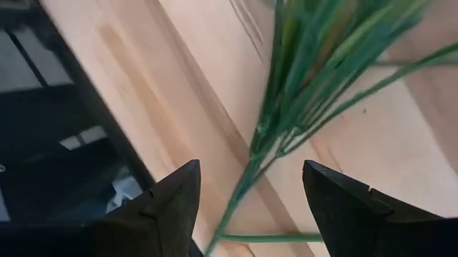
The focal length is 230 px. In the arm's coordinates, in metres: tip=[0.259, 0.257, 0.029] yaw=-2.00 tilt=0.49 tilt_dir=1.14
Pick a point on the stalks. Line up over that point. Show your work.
Stalks: at (287, 113)
Going straight down, the gripper lands at: (278, 141)
Offset right in the image ≈ 0.004 m
Offset up in the image ≈ 0.018 m
Image right, in the arm's axes = (cos(yaw), sin(yaw)) = (cos(-2.00), sin(-2.00)) = (-0.416, -0.909)
Image up, in the arm's axes = (-sin(yaw), cos(yaw)) = (0.909, -0.416)
Move = offset right × image right + offset up × image up = 0.004 × (-0.416, -0.909) + 0.018 × (0.909, -0.416) = (0.015, -0.011) m
Goal = tip + move = (0.259, 0.257) + (0.015, -0.011) = (0.274, 0.246) m
Length of the move = √(0.015² + (-0.011)²) = 0.019 m
Lined up to begin with (within 0.02 m)? 0.019 < 0.02, so yes
